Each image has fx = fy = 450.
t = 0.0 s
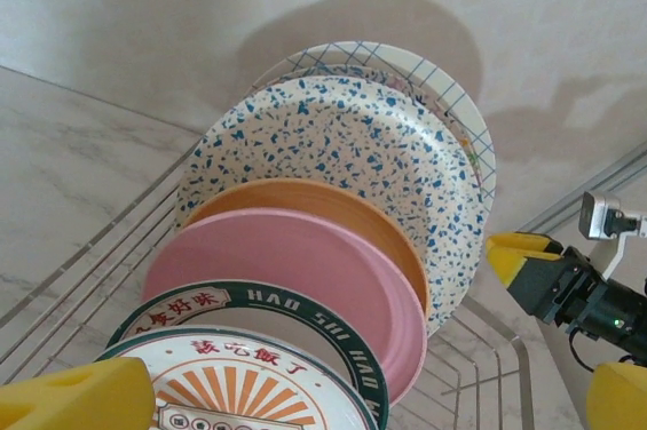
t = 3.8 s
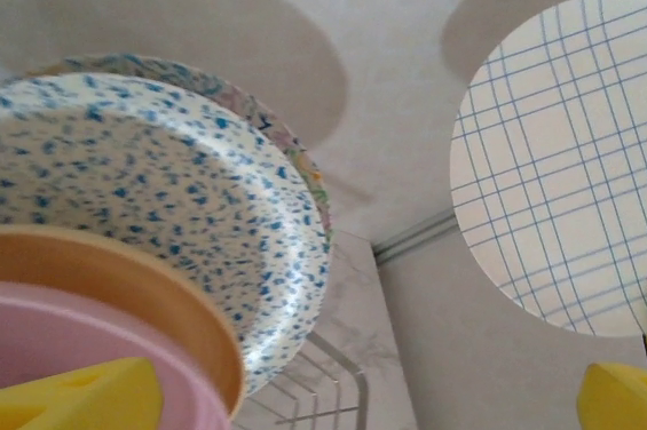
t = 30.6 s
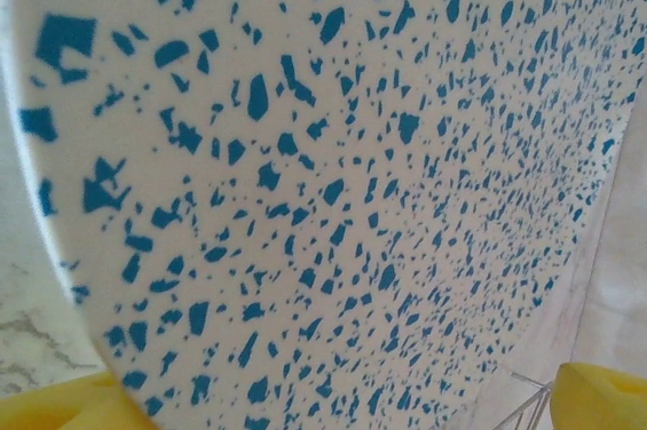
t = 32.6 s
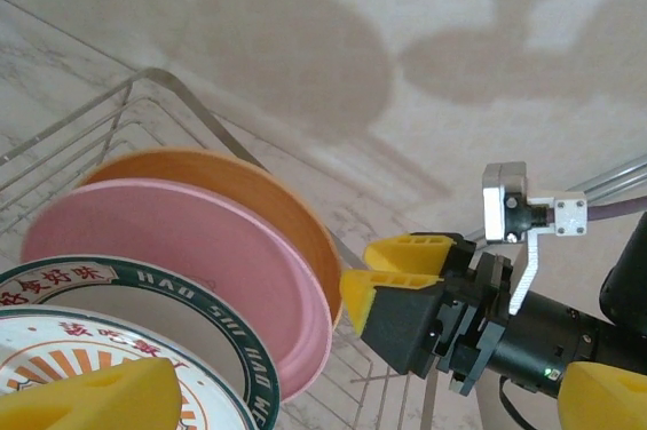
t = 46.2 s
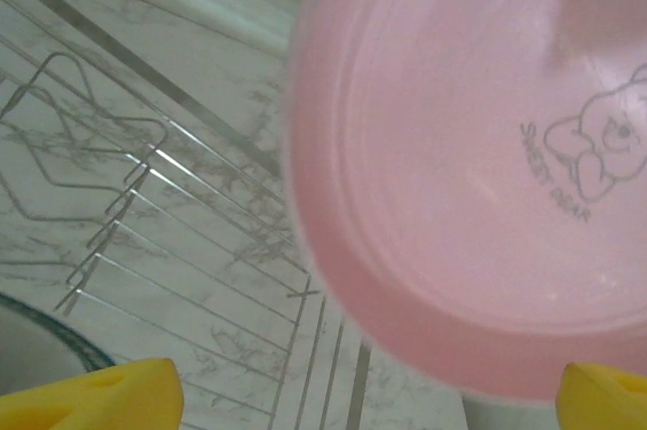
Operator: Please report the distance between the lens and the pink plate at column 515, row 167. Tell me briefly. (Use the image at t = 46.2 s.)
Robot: The depth is 14.3cm.
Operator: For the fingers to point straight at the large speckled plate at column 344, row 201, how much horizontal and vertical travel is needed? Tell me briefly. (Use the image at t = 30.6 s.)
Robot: Shift 0.7cm left and 2.9cm up.
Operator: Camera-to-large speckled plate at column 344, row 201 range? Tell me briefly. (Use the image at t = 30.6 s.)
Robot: Somewhere near 10.8cm.
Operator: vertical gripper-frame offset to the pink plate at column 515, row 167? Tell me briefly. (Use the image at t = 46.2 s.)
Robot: Jog 2.4cm up.
